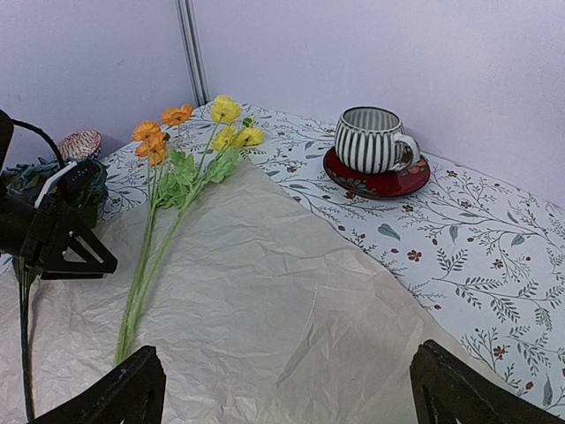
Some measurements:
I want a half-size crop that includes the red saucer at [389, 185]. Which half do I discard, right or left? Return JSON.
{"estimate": "left"}
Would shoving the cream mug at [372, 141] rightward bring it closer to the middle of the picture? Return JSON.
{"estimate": "no"}
